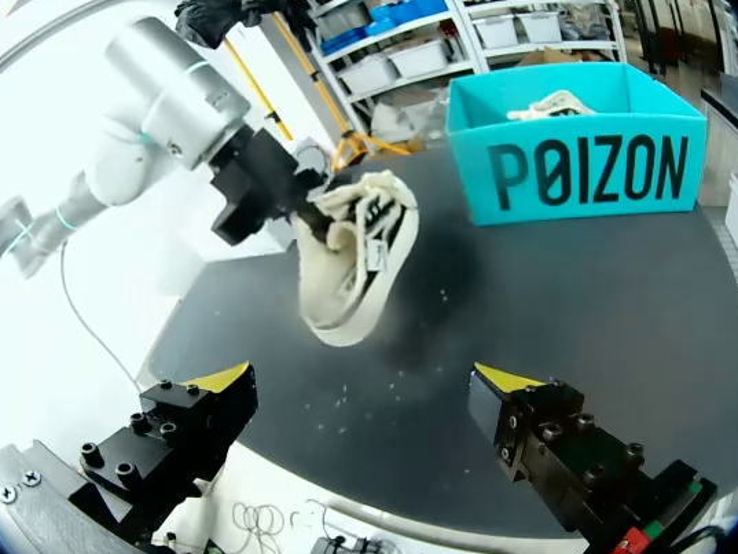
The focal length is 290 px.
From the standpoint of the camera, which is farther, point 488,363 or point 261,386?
point 261,386

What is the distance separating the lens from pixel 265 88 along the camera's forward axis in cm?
193.9

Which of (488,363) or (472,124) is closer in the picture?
(488,363)

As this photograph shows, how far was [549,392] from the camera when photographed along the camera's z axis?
77 millimetres

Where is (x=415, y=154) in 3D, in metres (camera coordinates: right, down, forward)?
(0.113, -0.294, 0.651)

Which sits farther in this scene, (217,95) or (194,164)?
(194,164)

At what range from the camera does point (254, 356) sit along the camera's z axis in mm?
444

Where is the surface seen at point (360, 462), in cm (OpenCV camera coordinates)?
(-0.8, 20.0, 26.7)

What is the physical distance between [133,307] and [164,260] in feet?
1.104

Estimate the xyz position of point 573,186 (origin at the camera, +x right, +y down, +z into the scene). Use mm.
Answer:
(269, -116, 298)

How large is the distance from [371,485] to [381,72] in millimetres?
2412

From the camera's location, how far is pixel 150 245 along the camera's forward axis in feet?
4.302

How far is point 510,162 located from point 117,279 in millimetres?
1744

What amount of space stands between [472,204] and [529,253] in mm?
108

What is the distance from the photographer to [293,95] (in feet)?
6.539

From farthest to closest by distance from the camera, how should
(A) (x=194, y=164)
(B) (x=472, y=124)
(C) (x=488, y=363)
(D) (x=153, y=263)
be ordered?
(D) (x=153, y=263) > (B) (x=472, y=124) > (C) (x=488, y=363) > (A) (x=194, y=164)

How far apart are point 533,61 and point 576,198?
1.749 meters

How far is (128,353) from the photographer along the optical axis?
3.561ft

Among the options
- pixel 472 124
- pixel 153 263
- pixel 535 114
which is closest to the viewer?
pixel 535 114

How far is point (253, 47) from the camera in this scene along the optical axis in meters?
1.619

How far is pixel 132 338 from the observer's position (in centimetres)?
116.6

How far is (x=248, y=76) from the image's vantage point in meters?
1.264

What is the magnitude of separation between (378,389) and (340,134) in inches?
100.04
